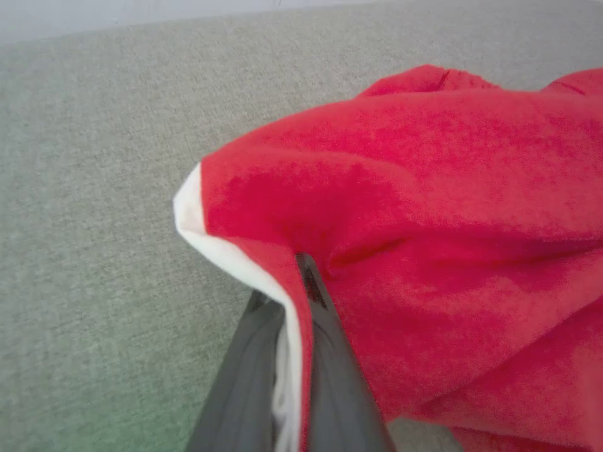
Question: Quick one: depth of point (171, 87), in centimetres? Roughly is fine.
Answer: 17 centimeters

Question: Please tell me the depth of point (175, 115) as seen from the camera. In centimetres, please. Roughly is fine.
Answer: 16 centimeters

Question: So how far away from us is point (144, 134) in this picture, in centimetres? Roughly is fine.
Answer: 15 centimeters

Question: Depth of point (486, 45) from the viewer, in centimetres? Roughly is fine.
Answer: 24 centimeters

